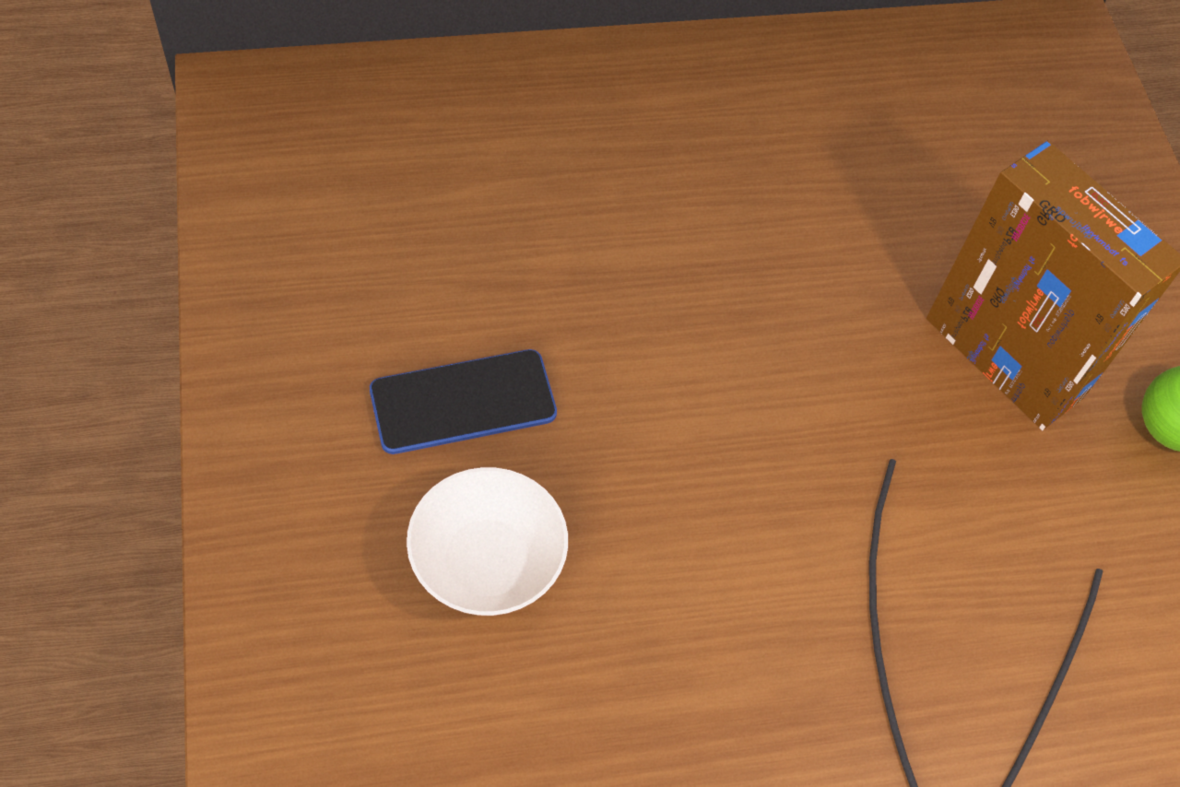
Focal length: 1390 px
Looking through the camera, the bowl at pixel (487,541) is about 1.18m away.
From the bowl at pixel (487,541) to the phone at pixel (462,401) it is 0.14m.
The distance from the camera to the phone at pixel (462,401) is 1.24m.
